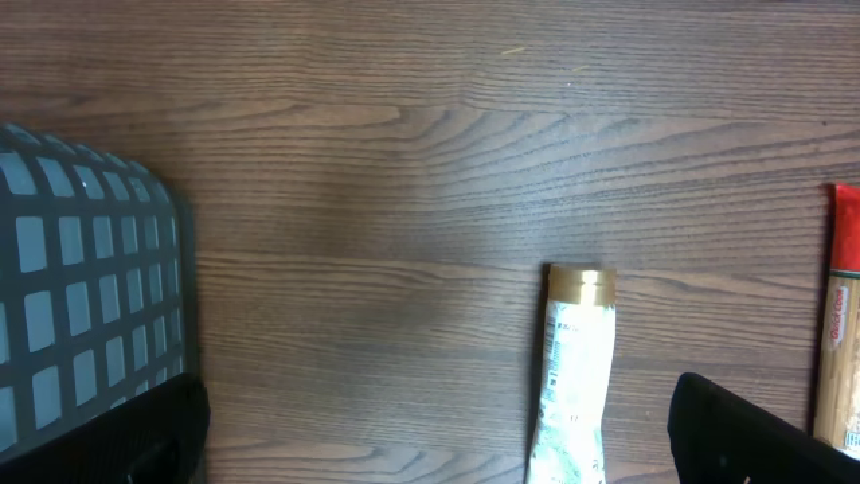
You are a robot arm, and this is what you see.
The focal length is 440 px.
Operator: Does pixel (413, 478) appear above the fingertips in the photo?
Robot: no
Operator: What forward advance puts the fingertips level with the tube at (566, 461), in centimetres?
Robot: 15.1
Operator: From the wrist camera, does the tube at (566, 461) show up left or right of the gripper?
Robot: right
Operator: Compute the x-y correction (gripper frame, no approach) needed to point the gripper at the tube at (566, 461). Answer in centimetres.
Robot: right 10.2 and down 22.1
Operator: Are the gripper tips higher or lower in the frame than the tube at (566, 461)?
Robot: higher
